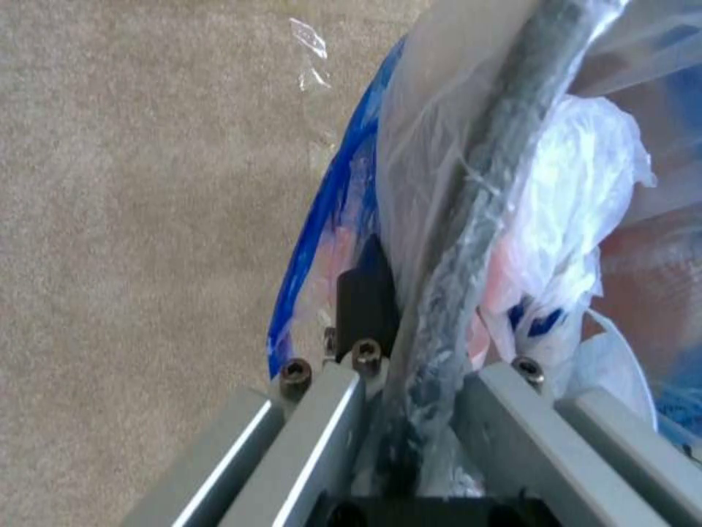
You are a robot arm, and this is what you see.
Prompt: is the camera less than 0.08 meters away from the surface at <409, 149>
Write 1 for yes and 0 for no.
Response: 0

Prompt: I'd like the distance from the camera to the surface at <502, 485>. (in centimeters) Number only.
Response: 8.6

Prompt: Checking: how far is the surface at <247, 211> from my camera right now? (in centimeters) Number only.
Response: 45.5

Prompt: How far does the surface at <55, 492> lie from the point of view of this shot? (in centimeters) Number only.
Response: 38.0

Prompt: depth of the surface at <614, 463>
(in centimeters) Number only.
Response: 7.5

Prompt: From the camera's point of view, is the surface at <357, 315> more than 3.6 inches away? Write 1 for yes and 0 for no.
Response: 1

